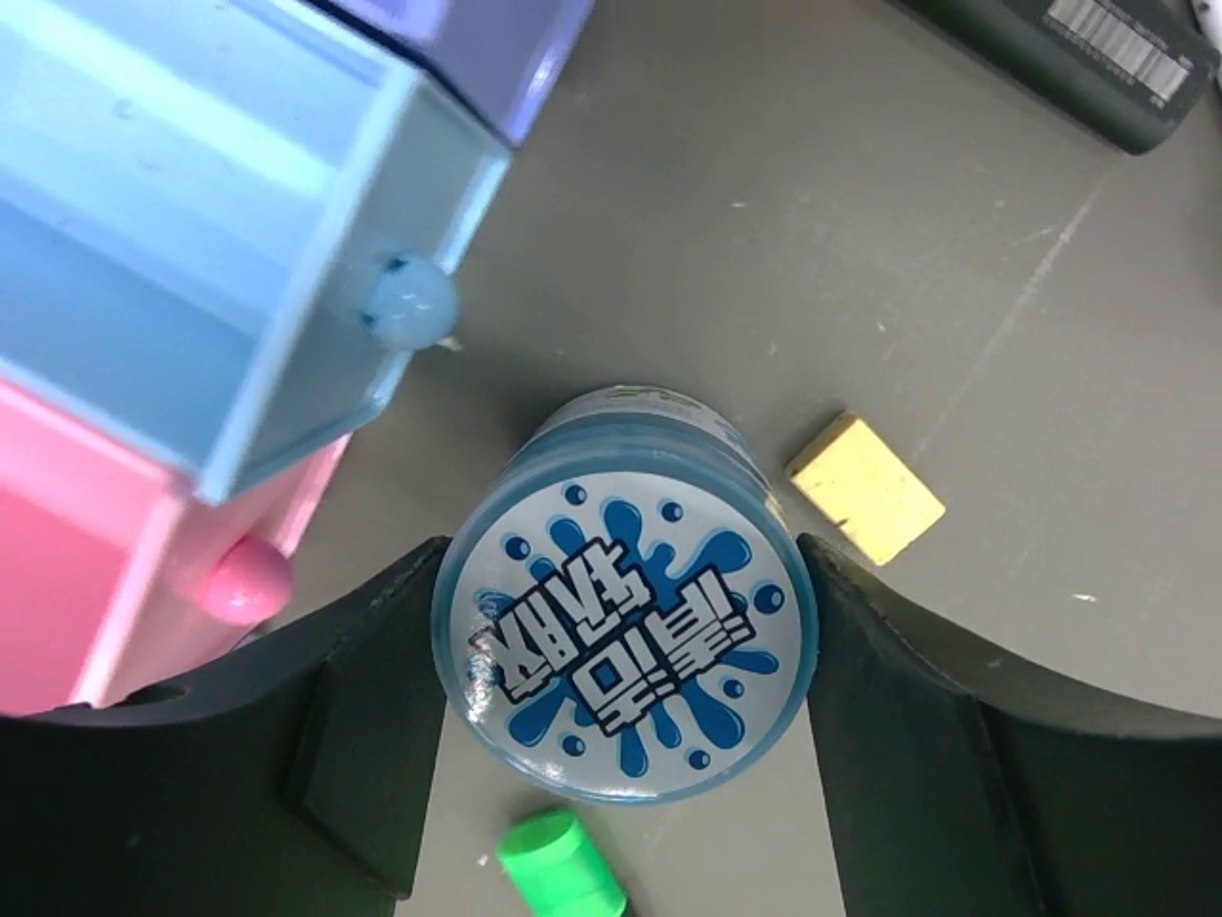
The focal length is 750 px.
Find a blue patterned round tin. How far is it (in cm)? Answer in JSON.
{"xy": [625, 625], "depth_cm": 11.9}
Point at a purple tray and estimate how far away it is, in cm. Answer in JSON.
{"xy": [503, 48], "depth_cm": 14.6}
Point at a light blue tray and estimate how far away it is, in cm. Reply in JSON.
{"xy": [226, 172], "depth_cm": 17.3}
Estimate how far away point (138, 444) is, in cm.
11.7
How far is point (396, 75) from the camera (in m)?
0.11
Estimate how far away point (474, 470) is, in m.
0.19
